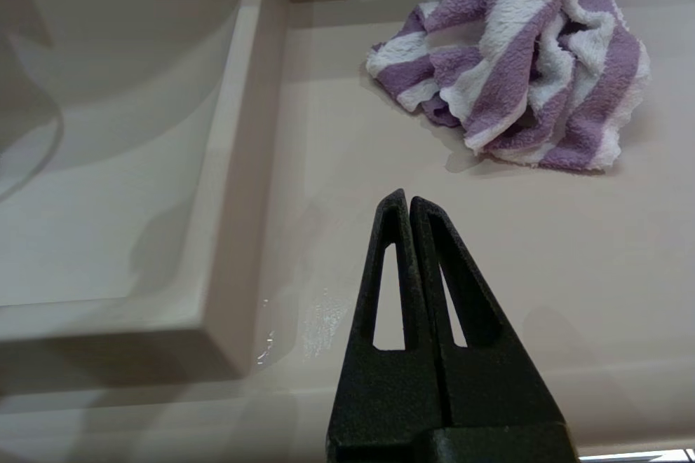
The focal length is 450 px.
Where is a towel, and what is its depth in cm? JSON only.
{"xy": [517, 78], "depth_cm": 23.8}
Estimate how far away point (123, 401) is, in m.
0.211
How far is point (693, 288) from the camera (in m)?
0.220
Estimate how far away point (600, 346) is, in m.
0.207
